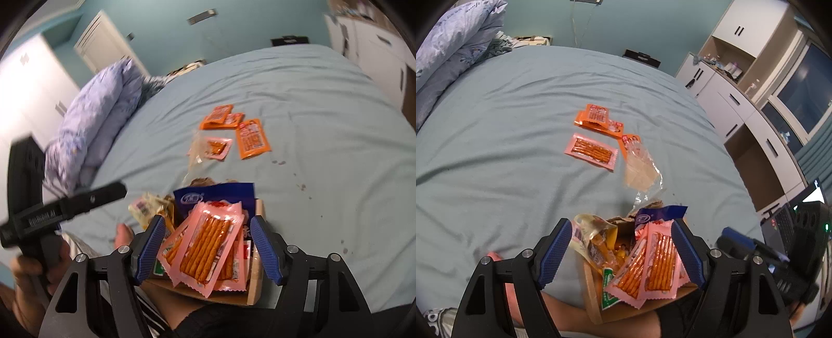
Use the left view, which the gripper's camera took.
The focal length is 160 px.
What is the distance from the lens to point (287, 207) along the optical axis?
0.230 m

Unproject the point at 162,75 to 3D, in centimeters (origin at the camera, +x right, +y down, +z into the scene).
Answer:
(-61.2, -139.5, 186.0)

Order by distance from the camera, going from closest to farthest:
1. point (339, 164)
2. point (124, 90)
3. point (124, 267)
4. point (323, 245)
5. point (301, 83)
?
point (124, 267), point (323, 245), point (339, 164), point (301, 83), point (124, 90)

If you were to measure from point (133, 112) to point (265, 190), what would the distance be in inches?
39.71

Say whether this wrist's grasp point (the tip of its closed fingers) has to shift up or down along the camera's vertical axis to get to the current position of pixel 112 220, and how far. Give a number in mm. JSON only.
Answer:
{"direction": "down", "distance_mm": 87}

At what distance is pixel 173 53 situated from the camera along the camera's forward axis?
1568 millimetres

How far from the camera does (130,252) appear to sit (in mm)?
74

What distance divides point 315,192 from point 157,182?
13.60 inches

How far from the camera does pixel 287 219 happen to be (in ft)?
0.721

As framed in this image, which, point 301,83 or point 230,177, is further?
point 301,83

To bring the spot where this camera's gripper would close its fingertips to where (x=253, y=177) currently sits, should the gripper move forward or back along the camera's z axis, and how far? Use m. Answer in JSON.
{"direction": "forward", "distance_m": 0.161}

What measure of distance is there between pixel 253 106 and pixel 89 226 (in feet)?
2.127

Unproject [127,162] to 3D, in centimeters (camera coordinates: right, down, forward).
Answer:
(-29.0, -5.3, 54.3)

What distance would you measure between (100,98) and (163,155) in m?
0.630

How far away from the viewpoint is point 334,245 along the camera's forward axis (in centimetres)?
16.1

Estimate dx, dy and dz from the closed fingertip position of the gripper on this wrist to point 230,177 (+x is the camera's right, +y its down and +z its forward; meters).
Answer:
(0.044, -0.035, 0.183)

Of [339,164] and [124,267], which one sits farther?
[339,164]

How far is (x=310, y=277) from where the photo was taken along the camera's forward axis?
0.060 metres

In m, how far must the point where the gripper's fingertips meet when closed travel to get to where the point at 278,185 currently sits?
0.180

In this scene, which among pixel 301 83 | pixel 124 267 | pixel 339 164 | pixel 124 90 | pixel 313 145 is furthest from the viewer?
pixel 124 90

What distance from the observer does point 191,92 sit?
0.691 metres

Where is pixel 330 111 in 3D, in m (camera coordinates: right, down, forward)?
(0.300, -0.158, 0.288)

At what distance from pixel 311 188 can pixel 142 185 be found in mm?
395

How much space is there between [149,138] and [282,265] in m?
0.599

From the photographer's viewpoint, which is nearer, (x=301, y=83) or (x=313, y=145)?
(x=313, y=145)

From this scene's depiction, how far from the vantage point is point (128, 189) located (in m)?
0.436

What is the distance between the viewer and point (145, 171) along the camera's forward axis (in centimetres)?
44.9
